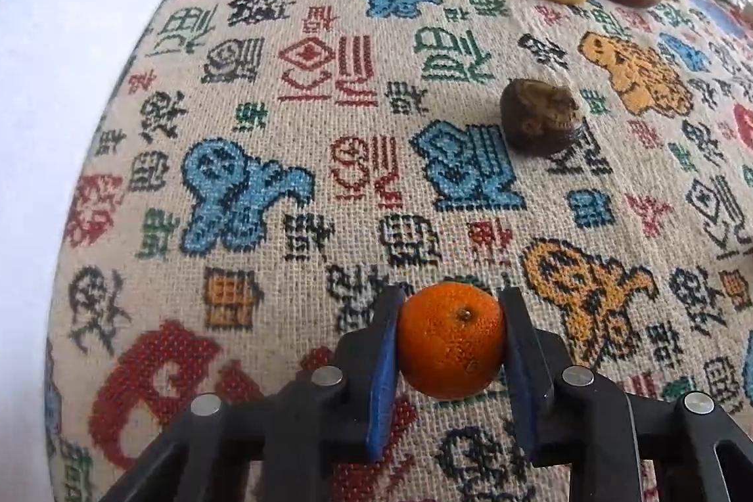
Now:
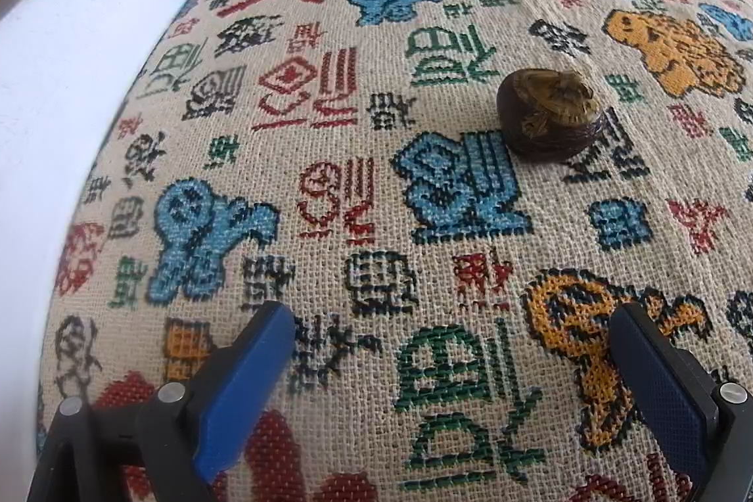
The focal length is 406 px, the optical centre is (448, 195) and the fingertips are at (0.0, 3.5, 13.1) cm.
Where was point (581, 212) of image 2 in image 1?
[561, 197]
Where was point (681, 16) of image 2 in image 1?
[643, 44]
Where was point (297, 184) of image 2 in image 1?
[329, 153]
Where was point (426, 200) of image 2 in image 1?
[442, 176]
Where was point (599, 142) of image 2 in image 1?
[575, 144]
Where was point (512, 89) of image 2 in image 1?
[515, 95]
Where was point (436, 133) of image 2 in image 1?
[446, 122]
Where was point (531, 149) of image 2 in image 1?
[527, 144]
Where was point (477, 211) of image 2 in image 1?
[483, 189]
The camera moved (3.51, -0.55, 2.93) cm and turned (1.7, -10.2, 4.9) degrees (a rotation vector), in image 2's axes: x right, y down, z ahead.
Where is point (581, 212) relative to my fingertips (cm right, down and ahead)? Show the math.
In image 1: (561, 197)
Lens distortion: small
Without the rotation = (561, 197) rotated by (-1.7, 10.2, -4.9) degrees = (644, 196)
Disparity in x = 644 − 581 = 63 px
Pixels from centre = 644 − 448 = 196 px
Depth = (focal length × move right − pixels from centre × move ahead) / disparity = (406 × 3.51 − 196 × 2.93) / 63 = (1425.06 − 574.28) / 63 = 850.78 / 63 = 13.5 cm
Right of the camera ≈ 4.7 cm
Down from the camera ≈ 0.6 cm
From the fingertips = (right, down, depth) − fingertips = (4.7, 0.6, 13.5) − (0.0, 3.5, 13.1) = (4.7, -2.9, 0.4) cm
Is that point where the fingertips would close? no
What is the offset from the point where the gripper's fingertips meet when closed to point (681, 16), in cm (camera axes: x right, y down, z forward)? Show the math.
In image 1: (643, 44)
Lens distortion: too large to triangulate
Estimated depth ≈ 23.3 cm
Right of the camera ≈ 16.5 cm
Down from the camera ≈ -12.6 cm
From the fingertips = (right, down, depth) − fingertips = (16.5, -12.6, 23.3) − (0.0, 3.5, 13.1) = (16.5, -16.1, 10.2) cm
Is that point where the fingertips would close? no
